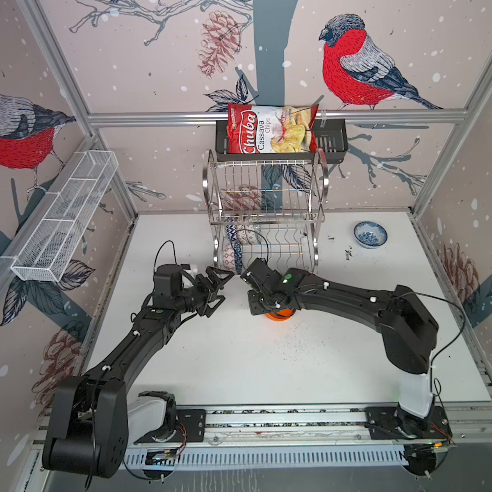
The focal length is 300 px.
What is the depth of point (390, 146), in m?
1.086
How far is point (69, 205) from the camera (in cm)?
83.1
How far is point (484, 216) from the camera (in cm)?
89.7
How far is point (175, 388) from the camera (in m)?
0.814
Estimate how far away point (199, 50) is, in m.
0.852
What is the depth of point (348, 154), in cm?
110.6
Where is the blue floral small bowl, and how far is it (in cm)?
(368, 234), 114.6 cm
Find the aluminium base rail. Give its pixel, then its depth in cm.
(290, 437), 73.1 cm
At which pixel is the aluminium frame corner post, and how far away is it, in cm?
(50, 44), 78.7 cm
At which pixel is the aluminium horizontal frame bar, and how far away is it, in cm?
(93, 115), 95.9 cm
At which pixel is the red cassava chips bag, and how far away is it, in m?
(268, 129), 0.903 m
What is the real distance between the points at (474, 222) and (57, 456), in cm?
114.9
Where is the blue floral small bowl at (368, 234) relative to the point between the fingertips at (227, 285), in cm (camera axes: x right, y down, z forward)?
51.0, -14.9, 29.6
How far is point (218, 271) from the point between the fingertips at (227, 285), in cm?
7.1
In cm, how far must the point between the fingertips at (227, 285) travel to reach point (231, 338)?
17.5
